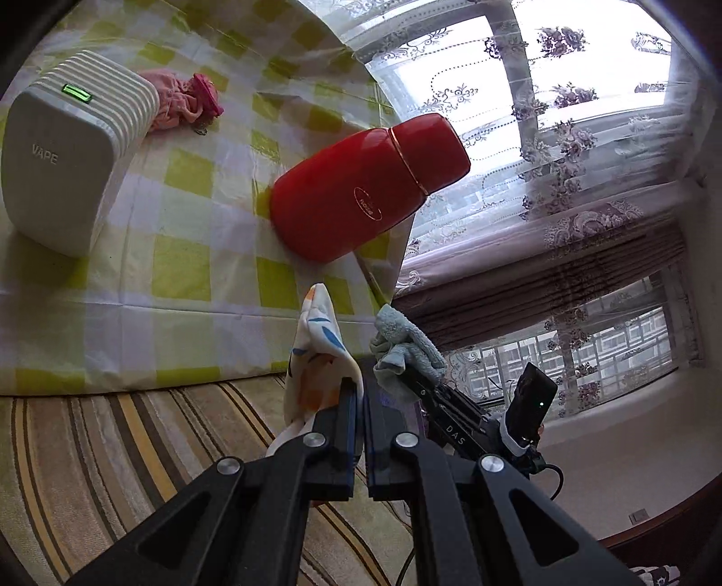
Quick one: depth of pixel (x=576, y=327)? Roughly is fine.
1525 mm
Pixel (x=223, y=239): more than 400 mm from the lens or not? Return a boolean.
false
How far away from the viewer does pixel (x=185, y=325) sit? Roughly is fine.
185 mm
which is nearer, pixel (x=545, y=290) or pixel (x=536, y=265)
pixel (x=536, y=265)
